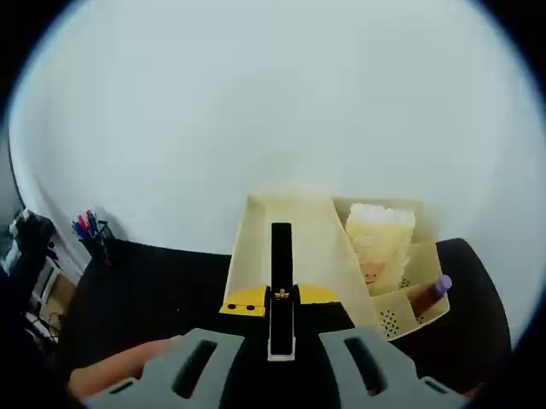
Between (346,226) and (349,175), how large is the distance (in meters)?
0.086

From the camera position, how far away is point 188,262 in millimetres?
332

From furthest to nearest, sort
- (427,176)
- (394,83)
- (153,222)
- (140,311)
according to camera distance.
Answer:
(153,222) > (427,176) > (140,311) > (394,83)

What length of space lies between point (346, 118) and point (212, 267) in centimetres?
34.7

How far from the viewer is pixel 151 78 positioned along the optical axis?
0.532 feet

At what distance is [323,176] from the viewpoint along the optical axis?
26.2cm

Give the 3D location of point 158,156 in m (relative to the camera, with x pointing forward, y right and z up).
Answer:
(0.234, -0.186, 0.076)

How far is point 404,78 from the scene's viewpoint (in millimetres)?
164

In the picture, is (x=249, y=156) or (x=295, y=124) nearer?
(x=295, y=124)

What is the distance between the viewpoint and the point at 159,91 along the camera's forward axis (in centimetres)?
17.6

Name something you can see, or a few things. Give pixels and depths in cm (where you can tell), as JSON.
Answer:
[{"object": "pen holder", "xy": [92, 233]}, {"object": "cream organiser", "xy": [315, 247], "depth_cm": 19.0}, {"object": "purple-capped bottle", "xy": [432, 293]}, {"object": "black table", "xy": [145, 285], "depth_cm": 26.4}]

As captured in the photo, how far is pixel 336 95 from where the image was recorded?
193mm

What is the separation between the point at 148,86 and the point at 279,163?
234 mm

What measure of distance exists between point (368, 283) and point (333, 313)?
20.9 cm

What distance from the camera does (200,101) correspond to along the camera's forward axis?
7.66 inches

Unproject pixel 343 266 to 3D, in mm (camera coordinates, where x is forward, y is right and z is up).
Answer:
(166, 67, -62)

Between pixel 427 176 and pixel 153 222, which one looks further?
pixel 153 222

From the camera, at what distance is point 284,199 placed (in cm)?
26.9
